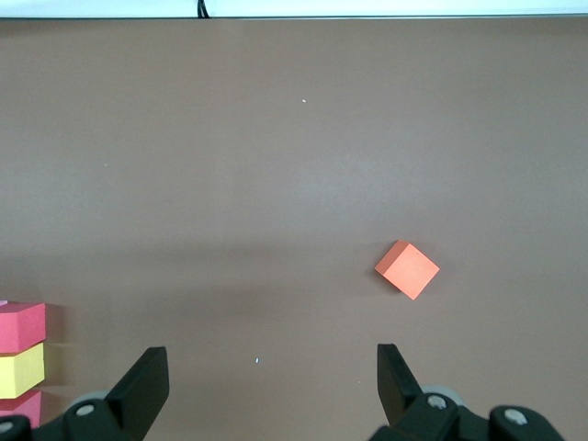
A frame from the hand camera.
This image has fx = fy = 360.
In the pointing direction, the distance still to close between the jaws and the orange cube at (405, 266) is 35.0 cm.
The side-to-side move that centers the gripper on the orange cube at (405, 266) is 17.4 cm to the right.
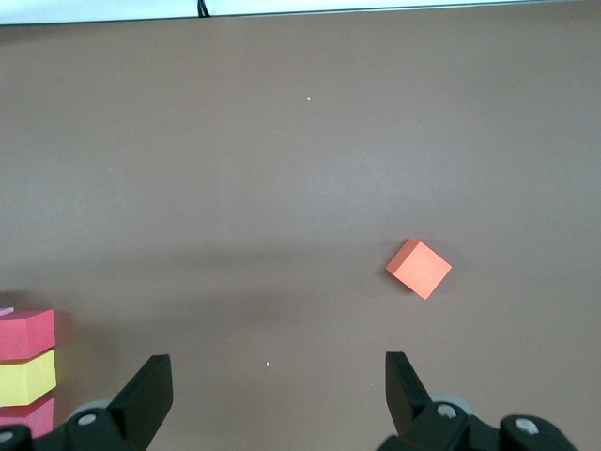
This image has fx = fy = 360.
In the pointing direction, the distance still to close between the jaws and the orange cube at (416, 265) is 34.9 cm.
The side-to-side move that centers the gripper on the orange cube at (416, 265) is 17.5 cm to the right.
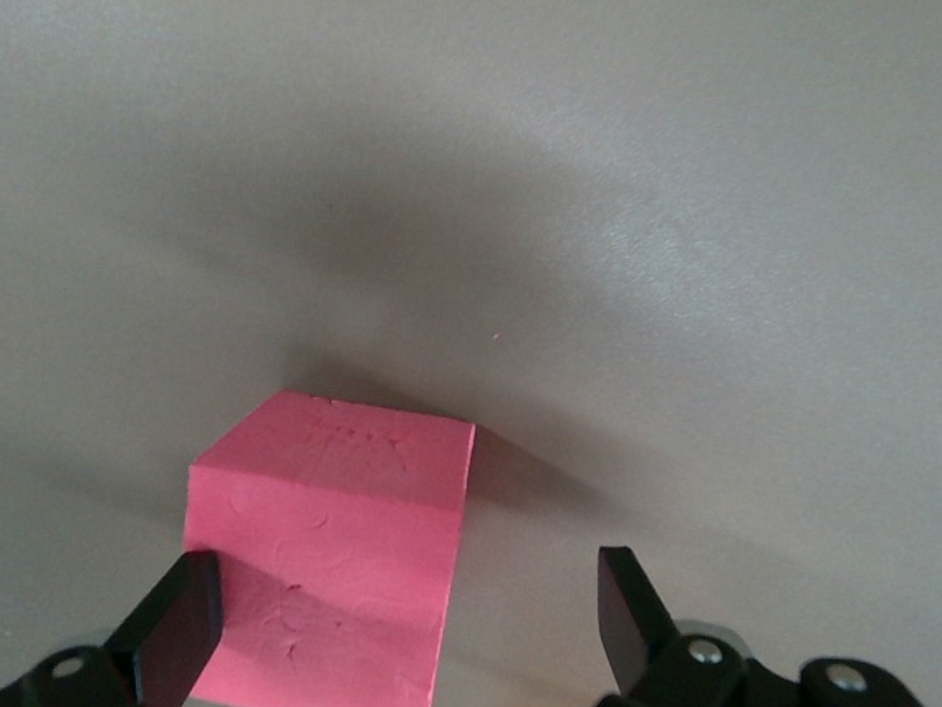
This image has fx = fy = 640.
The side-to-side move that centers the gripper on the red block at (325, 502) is 1.7 cm to the left.
